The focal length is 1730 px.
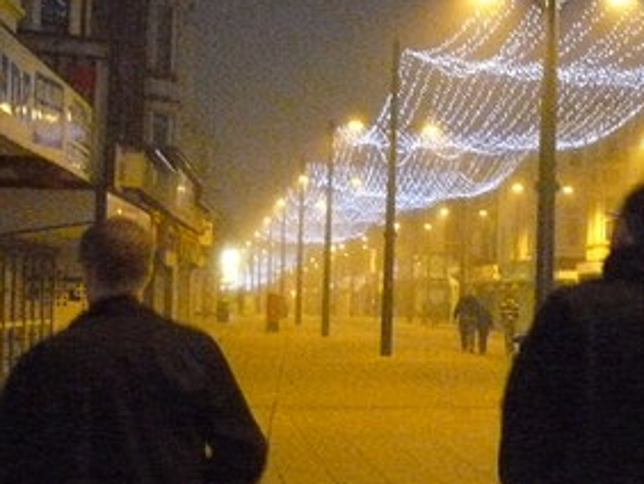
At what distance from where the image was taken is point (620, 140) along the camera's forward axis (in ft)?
178

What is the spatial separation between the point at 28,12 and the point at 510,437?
80.2ft

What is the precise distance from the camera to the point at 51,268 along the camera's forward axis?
29.1 meters

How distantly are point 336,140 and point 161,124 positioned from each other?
1120cm

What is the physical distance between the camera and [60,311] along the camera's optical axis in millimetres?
30337

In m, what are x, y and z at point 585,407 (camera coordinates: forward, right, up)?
(3.77, 0.58, -0.36)

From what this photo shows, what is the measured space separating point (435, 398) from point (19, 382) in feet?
67.5

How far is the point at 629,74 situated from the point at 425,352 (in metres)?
8.59

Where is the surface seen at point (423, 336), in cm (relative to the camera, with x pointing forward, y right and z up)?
(5580, 328, -306)

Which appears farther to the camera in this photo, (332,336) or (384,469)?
(332,336)

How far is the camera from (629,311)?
150 inches

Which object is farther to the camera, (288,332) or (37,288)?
(288,332)

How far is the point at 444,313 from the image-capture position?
3080 inches

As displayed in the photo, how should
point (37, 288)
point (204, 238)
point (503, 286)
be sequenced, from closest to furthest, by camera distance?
point (37, 288) → point (204, 238) → point (503, 286)

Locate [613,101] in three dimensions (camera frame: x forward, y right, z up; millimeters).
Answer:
(48488, 8219, 3978)

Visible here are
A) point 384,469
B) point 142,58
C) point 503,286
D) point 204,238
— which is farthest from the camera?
point 503,286

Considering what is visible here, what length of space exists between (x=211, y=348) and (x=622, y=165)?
169ft

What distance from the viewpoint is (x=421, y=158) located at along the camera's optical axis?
215 ft

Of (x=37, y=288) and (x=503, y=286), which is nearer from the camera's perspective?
(x=37, y=288)

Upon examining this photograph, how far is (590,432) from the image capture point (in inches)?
148

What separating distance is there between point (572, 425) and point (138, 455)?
970 millimetres

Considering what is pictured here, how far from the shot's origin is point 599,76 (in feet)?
124

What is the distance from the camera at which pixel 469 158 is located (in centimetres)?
6761
